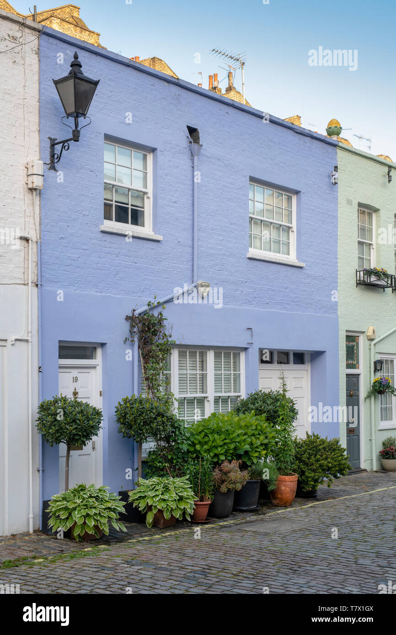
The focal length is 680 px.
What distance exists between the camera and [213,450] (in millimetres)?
10219

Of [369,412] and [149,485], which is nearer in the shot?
[149,485]

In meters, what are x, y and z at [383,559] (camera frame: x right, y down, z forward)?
(2.08, 2.72, 7.61)

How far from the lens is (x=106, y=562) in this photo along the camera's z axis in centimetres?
741

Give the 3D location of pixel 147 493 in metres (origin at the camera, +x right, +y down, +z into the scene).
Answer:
(-0.70, 2.44, 9.38)

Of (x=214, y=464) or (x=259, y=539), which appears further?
(x=214, y=464)

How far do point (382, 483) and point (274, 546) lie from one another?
20.3ft

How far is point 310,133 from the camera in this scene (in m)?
14.2

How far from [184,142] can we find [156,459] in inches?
209

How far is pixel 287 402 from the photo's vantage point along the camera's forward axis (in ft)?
38.2

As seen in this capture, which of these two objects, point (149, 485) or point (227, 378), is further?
point (227, 378)

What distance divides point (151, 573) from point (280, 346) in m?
6.89

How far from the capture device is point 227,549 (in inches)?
322

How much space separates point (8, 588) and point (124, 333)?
15.4 feet

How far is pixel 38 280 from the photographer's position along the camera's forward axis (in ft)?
30.5

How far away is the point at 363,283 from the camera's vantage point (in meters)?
15.4

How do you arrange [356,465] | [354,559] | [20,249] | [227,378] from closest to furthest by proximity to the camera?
[354,559]
[20,249]
[227,378]
[356,465]

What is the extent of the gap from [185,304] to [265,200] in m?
3.25

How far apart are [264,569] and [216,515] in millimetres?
3033

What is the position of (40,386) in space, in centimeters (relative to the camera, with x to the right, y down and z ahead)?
(-213, 94, 922)

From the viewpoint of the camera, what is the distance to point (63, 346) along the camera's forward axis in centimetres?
990

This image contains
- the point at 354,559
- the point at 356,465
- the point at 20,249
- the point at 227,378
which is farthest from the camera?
the point at 356,465

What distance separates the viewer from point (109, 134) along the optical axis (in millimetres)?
10320
